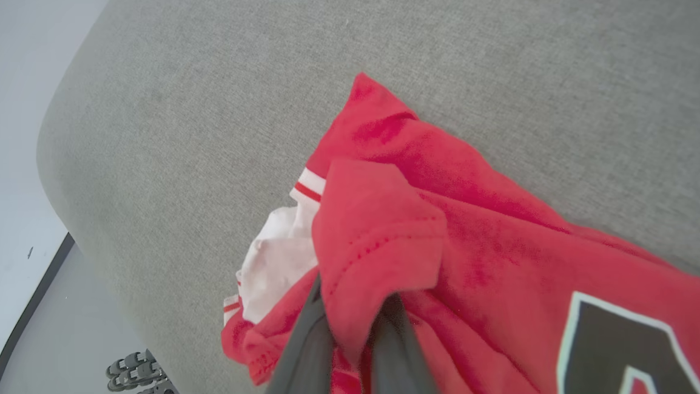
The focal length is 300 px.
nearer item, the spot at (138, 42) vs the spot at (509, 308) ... The spot at (509, 308)
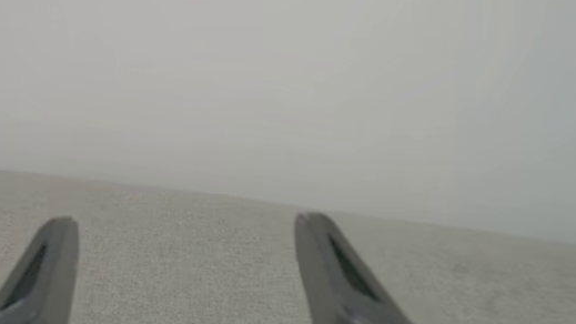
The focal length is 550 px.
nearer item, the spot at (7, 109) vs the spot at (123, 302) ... The spot at (123, 302)
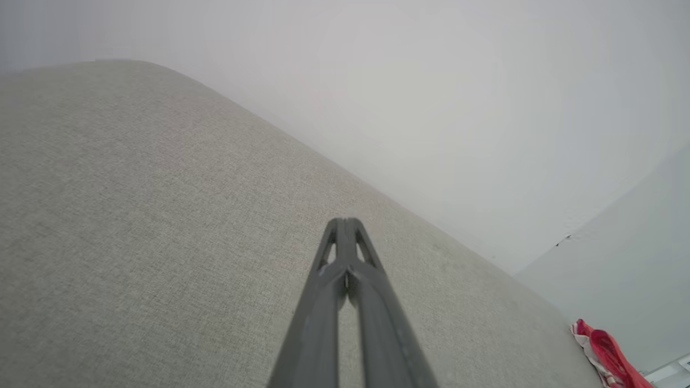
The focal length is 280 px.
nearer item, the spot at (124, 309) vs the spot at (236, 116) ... The spot at (124, 309)
